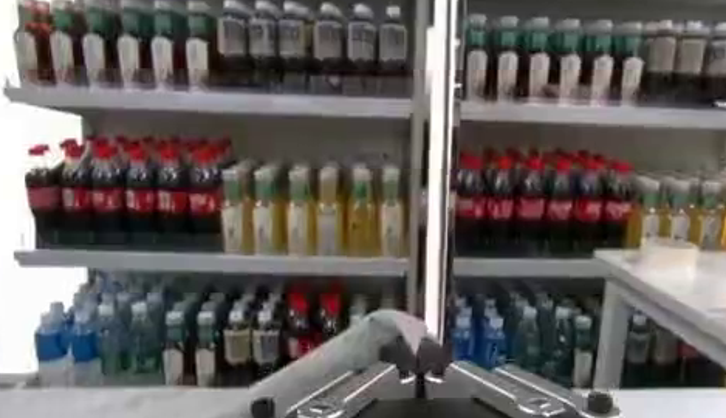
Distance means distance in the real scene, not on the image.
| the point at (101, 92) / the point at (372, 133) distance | 0.68 meters |
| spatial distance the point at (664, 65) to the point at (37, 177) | 1.45 meters |
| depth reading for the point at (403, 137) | 1.51 meters |
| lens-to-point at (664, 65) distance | 1.16 meters |
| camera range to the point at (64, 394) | 0.43 meters |
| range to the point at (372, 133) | 1.50 meters |
